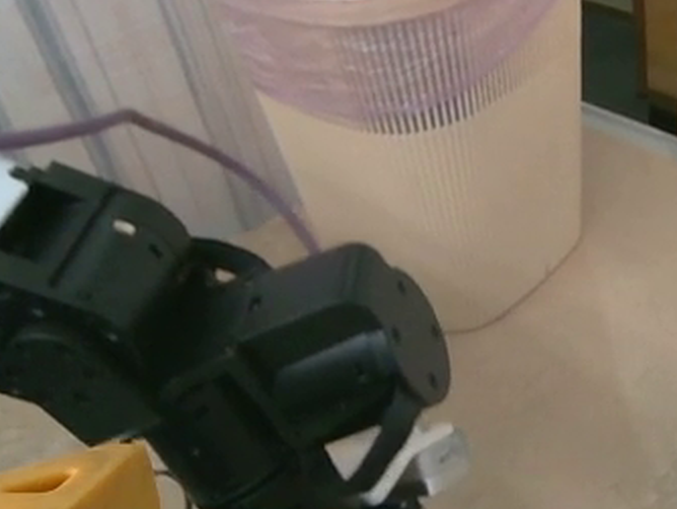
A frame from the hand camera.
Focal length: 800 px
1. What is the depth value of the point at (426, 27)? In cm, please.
Its depth is about 47.8 centimeters.
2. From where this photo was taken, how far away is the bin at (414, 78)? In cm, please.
About 50.4 centimeters.
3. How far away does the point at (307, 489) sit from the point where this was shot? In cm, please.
Around 33.4 centimeters.
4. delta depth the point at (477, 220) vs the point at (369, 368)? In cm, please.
The point at (477, 220) is 29.2 centimeters farther back.
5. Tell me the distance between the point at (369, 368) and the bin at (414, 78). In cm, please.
That's roughly 26.3 centimeters.
